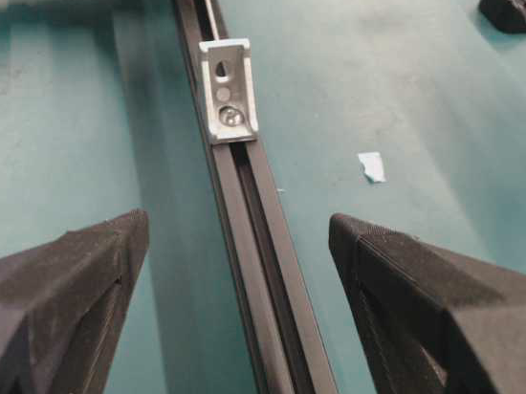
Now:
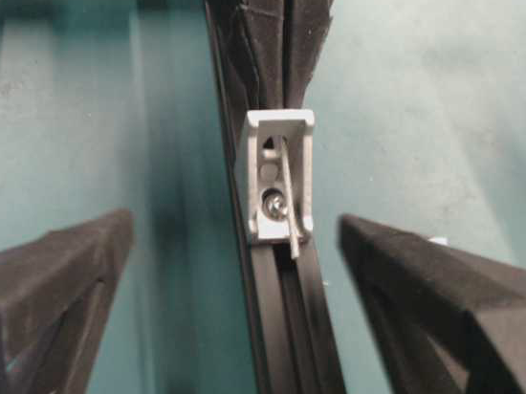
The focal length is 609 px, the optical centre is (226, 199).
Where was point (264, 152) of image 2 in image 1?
[217, 78]
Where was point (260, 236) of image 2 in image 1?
[219, 137]
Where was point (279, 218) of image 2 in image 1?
[233, 125]
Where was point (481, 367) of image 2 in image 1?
on the gripper
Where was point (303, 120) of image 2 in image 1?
[242, 45]
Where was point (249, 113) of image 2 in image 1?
[200, 43]
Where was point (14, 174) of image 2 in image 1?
[28, 132]
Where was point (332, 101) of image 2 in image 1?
[281, 62]
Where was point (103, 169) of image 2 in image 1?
[99, 124]
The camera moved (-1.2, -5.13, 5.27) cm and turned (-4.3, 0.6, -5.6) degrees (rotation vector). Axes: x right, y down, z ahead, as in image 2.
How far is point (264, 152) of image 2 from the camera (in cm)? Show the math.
In image 1: (217, 78)
Lens distortion: small
With the camera's turn undone = (217, 78) rotated by (4.3, -0.6, 5.6) degrees = (225, 29)
Disparity in y = 29 − 152 = -123 px
Pixels from centre = 29 − 199 = -170 px
Depth = (focal length × move down − pixels from centre × move ahead) ÷ disparity = (609 × (-5.13) − (-170) × 5.27) ÷ (-123) = (-3124.17 − (-895.9)) ÷ (-123) = -2228.27 ÷ (-123) = 18.1 cm
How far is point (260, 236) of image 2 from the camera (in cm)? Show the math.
In image 1: (219, 137)
Lens distortion: small
With the camera's turn undone = (219, 137) rotated by (4.3, -0.6, 5.6) degrees = (221, 90)
Disparity in y = 90 − 236 = -146 px
Pixels from centre = 90 − 199 = -109 px
Depth = (focal length × move down − pixels from centre × move ahead) ÷ disparity = (609 × (-5.13) − (-109) × 5.27) ÷ (-146) = (-3124.17 − (-574.43)) ÷ (-146) = -2549.74 ÷ (-146) = 17.5 cm
